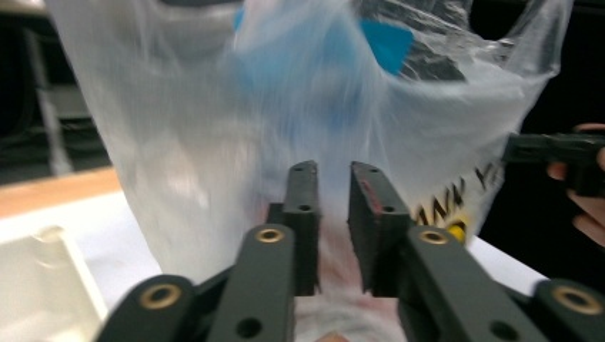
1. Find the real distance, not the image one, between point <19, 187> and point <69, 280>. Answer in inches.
around 10.3in
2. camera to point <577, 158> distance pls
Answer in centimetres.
around 25.7cm
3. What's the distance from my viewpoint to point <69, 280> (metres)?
around 0.229m
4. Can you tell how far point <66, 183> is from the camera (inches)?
around 16.5in
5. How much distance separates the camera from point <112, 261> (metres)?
around 0.308m
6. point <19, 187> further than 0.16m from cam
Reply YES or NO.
YES
